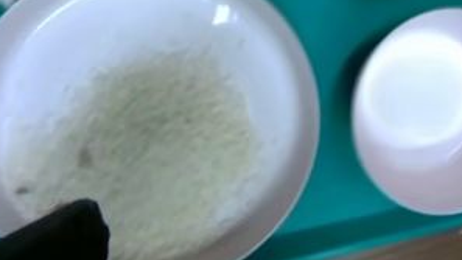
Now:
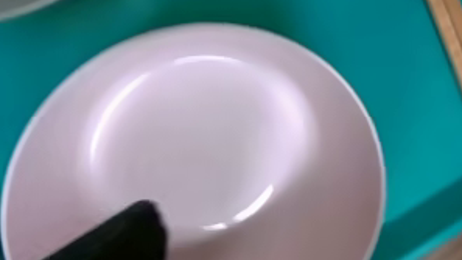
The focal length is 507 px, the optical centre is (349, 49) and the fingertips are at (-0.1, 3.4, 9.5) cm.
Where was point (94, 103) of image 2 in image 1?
[392, 44]
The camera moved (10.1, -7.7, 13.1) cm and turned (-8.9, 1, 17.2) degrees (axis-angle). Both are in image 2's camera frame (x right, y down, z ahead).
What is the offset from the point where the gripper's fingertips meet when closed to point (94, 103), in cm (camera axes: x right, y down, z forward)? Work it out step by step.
Same point in image 1: (392, 44)
Lens distortion: small
Without the rotation = (392, 44) rotated by (8.9, -1, -17.2) degrees = (368, -46)
Parallax in x = 368 - 94 = 274 px
Pixels from centre = 368 - 349 = 19 px
Depth = (focal length * move right - pixels from centre * move ahead) / parallax = (507 * 10.1 - 19 * 13.1) / 274 = (5120.7 - 248.9) / 274 = 4871.8 / 274 = 17.8 cm
Right of the camera = (x - centre x) * depth / focal length = (94 - 349) * 17.8 / 507 = -9.0 cm
Down from the camera = (y - centre y) * depth / focal length = (103 - 49) * 17.8 / 507 = 1.9 cm
From the fingertips = (right, down, depth) - fingertips = (-9.0, 1.9, 17.8) - (-0.1, 3.4, 9.5) = (-8.9, -1.5, 8.3) cm
Between the fingers? no
